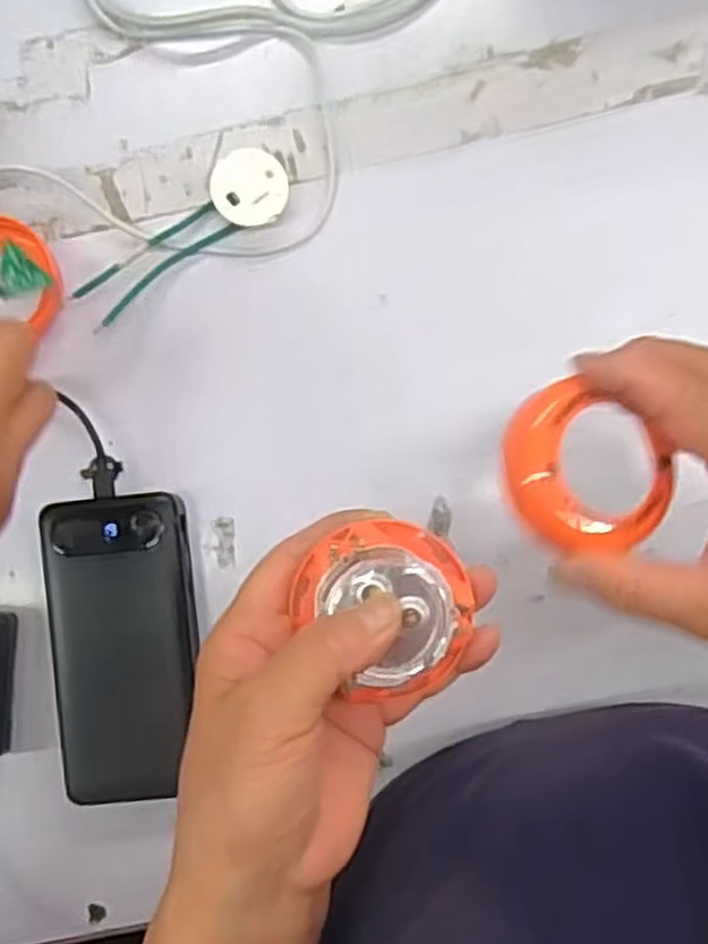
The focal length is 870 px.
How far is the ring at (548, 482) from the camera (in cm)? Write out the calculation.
Endpoints: (510, 418), (657, 529)
Physical span ~ 6.8 cm
Span in the image = sqrt((657 - 510)**2 + (529 - 418)**2) = 184 px
Depth = focal length * physical span / span in the image = 870 * 6.8 / 184 = 32.2 cm
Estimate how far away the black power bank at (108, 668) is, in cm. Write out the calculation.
Endpoints: (112, 497), (140, 802)
Physical span ~ 16.1 cm
Span in the image = sqrt((140 - 112)**2 + (802 - 497)**2) = 306 px
Depth = focal length * physical span / span in the image = 870 * 16.1 / 306 = 45.8 cm
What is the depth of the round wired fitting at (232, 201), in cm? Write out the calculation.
Endpoints: (100, 327), (280, 161)
Physical span ~ 12.8 cm
Span in the image = sqrt((280 - 100)**2 + (327 - 161)**2) = 245 px
Depth = focal length * physical span / span in the image = 870 * 12.8 / 245 = 45.5 cm
